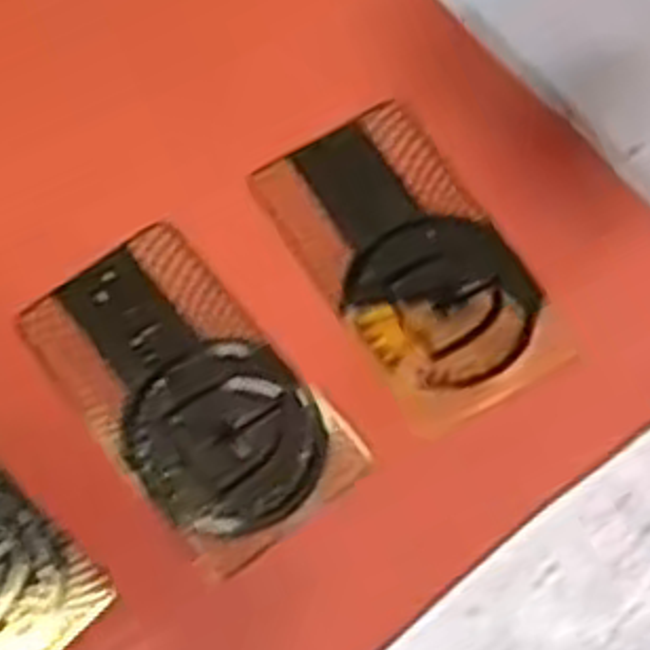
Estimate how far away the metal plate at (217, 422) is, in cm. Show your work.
Opposite edges: (79, 272), (300, 524)
True size ≈ 8.3 cm
Apparent size = √((300 - 79)² + (524 - 272)²) = 335 px
Focal length ≈ 1380 px
Distance from the camera = focal length · true size / apparent size = 1380 · 8.3 / 335 = 34.2 cm
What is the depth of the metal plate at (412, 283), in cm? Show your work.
Opposite edges: (321, 135), (510, 395)
True size ≈ 8.3 cm
Apparent size = √((510 - 321)² + (395 - 135)²) = 321 px
Distance from the camera = focal length · true size / apparent size = 1380 · 8.3 / 321 = 35.7 cm
